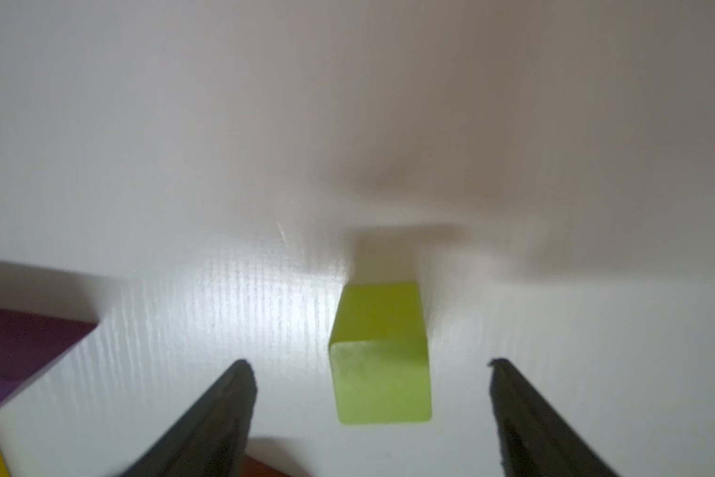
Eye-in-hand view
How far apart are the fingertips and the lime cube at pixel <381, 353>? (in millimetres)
8 mm
